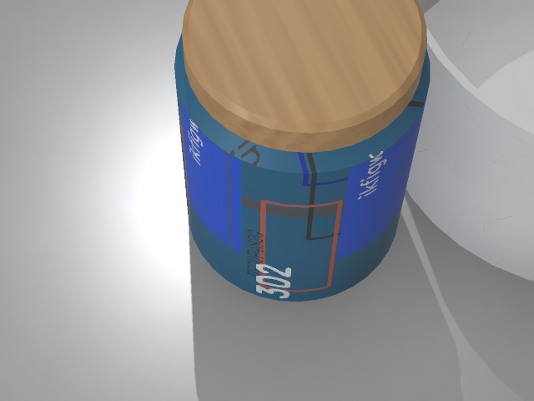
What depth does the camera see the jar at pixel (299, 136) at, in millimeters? about 357 mm
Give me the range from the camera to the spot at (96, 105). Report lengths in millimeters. about 502 mm
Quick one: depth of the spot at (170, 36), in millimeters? about 521 mm
